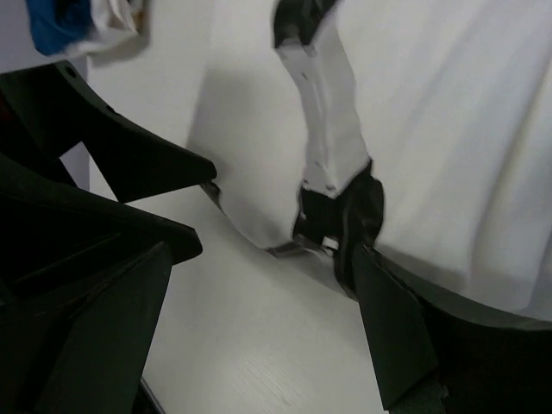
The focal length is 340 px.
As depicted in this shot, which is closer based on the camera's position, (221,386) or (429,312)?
(429,312)

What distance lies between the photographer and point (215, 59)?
310 mm

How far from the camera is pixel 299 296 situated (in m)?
0.26

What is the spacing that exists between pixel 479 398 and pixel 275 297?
226 millimetres

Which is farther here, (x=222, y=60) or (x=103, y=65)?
(x=103, y=65)

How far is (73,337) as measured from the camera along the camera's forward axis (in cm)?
7.7

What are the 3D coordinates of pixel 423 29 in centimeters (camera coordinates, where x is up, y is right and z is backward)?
(9.6, 7.7, -17.6)

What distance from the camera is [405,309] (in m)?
0.09

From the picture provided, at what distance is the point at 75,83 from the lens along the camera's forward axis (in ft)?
0.70

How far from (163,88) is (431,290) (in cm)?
38.1

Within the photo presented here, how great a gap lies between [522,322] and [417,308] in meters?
0.02

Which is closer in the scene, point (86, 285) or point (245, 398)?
point (86, 285)

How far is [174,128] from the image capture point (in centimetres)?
37.9

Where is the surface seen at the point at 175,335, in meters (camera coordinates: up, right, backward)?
(-0.158, -0.129, -0.431)

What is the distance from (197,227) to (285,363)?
16.5 cm

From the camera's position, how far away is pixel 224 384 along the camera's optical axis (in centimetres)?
35.6

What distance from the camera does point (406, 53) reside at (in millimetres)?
184

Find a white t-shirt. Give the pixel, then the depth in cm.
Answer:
(457,121), 16.8 cm
